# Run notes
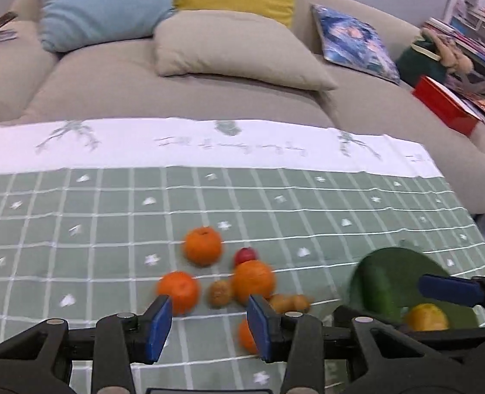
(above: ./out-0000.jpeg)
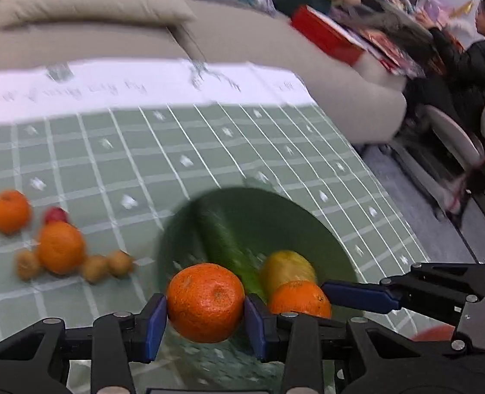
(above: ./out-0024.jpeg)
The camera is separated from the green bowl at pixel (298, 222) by 33 cm.
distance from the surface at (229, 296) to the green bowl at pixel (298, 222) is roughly 20 cm
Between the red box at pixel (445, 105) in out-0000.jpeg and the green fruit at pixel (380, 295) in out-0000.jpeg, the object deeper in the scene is the red box.
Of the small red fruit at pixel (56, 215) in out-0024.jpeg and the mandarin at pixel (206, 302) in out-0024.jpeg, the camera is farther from the small red fruit.
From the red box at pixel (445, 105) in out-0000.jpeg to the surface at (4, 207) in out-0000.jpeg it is 129 cm.
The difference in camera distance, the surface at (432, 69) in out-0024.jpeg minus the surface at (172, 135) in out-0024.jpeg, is 98 cm.
